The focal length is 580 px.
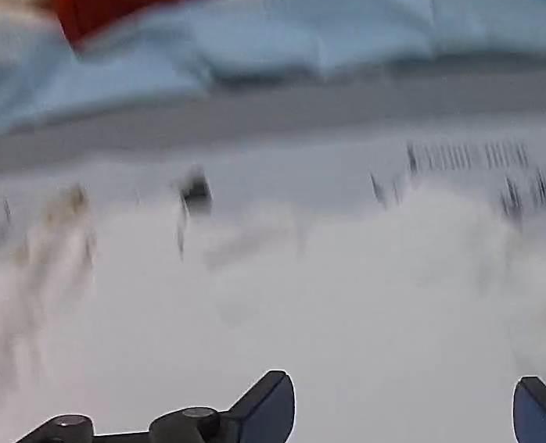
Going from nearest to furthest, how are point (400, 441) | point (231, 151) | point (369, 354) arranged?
1. point (400, 441)
2. point (369, 354)
3. point (231, 151)

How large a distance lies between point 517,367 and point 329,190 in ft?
0.902

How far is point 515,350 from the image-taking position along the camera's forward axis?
371 millimetres

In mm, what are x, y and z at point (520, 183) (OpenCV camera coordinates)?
(230, -38, 513)

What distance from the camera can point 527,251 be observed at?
441mm

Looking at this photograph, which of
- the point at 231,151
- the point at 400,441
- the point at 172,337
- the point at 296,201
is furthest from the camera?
the point at 231,151

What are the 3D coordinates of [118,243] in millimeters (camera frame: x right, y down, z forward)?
(-162, 21, 595)

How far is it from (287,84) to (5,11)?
22.99 inches

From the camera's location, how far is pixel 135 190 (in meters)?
0.674

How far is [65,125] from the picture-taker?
89.2 centimetres

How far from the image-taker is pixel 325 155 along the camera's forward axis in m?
0.630

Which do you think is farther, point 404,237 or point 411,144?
point 411,144

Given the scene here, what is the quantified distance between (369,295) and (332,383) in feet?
0.292

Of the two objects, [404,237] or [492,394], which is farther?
[404,237]

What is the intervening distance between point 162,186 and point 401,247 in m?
0.303

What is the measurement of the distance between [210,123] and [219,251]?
271 millimetres

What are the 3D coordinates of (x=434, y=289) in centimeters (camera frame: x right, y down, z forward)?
(12.4, 5.2, 43.7)

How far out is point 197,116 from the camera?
2.588 ft

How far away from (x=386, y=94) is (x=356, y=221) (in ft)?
0.835

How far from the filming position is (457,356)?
1.252 ft

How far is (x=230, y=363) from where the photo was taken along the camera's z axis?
43.1 centimetres

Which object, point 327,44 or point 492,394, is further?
point 327,44

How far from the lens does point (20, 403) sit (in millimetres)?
444
